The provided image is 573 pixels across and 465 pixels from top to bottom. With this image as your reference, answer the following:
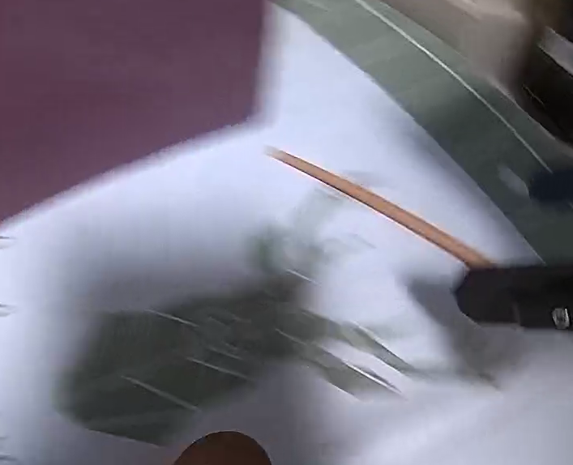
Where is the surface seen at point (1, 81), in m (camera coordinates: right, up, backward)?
(-0.094, 0.059, -0.149)

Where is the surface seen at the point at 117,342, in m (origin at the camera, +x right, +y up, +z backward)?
(-0.054, -0.034, -0.151)

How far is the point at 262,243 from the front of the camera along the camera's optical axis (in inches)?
7.35

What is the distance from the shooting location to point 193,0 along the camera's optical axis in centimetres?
18.0

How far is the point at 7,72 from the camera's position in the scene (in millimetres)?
149

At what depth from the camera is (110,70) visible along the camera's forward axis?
0.177m

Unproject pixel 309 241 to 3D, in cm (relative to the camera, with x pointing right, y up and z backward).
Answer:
(0.9, -0.3, -19.1)

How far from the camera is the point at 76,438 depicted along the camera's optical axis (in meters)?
0.127

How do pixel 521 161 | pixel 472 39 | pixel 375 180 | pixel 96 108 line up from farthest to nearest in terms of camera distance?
pixel 472 39, pixel 521 161, pixel 375 180, pixel 96 108

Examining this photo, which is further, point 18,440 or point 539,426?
point 539,426

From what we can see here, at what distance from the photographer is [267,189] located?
0.207 meters

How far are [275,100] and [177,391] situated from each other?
6.38 inches

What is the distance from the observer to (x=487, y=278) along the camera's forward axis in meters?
0.140

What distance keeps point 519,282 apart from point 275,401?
80 millimetres

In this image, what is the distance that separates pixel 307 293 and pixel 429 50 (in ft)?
0.659

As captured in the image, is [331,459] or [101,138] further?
[101,138]

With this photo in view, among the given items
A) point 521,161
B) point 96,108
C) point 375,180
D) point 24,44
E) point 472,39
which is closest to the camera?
point 24,44

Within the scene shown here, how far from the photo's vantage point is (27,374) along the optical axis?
0.139 meters

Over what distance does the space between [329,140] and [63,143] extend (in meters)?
0.118

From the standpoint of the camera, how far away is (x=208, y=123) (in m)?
0.228

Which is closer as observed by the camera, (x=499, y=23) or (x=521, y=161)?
(x=521, y=161)

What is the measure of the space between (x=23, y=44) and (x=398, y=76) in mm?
203

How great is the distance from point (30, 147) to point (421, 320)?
0.522ft
